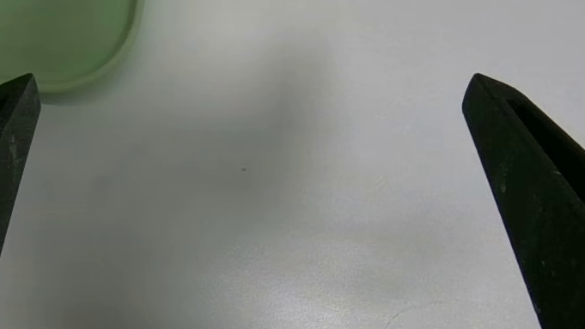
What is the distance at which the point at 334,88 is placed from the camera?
230mm

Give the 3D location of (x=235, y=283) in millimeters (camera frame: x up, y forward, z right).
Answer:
(-46, 220, -23)

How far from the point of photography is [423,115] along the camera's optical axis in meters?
0.235

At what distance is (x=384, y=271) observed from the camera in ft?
0.751

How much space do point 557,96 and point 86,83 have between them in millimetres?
190

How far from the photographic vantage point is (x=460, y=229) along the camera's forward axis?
23.4 cm

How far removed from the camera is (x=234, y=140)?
0.730 feet

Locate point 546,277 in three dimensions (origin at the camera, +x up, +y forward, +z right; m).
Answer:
(-0.017, 0.093, 0.038)

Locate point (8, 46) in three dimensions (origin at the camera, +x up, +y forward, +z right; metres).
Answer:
(0.047, 0.208, -0.115)

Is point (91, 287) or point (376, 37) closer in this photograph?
point (91, 287)

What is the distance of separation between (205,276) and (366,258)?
0.063m

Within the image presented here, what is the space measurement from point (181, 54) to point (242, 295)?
0.323 ft

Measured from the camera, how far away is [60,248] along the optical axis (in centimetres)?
21.0

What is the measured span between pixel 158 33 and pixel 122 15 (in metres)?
0.016

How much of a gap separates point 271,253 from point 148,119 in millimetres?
72

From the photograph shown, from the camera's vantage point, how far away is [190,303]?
0.712 ft

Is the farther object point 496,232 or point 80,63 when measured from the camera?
point 496,232

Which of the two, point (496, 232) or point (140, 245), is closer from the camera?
point (140, 245)

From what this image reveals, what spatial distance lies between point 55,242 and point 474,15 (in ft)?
0.634

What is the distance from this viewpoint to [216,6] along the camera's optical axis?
224 millimetres

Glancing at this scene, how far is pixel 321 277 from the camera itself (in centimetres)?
22.5
